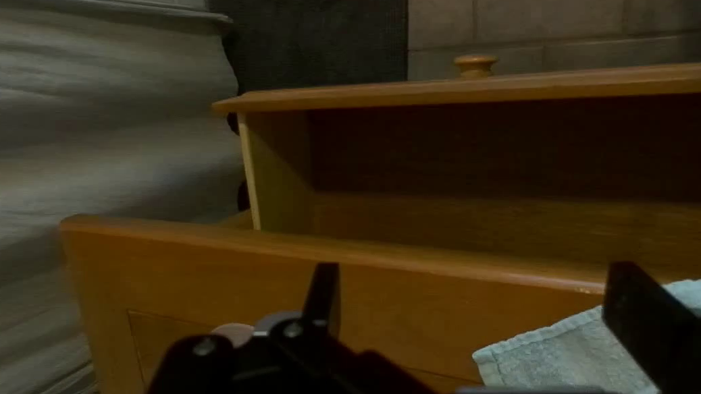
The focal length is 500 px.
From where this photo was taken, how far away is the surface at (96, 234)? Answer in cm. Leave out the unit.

50.4

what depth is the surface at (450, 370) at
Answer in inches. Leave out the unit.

14.1

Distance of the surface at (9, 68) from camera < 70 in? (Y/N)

Y

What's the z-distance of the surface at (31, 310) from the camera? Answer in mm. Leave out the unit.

942

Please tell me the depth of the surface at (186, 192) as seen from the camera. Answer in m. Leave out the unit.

1.238

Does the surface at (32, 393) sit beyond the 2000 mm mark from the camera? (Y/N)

N

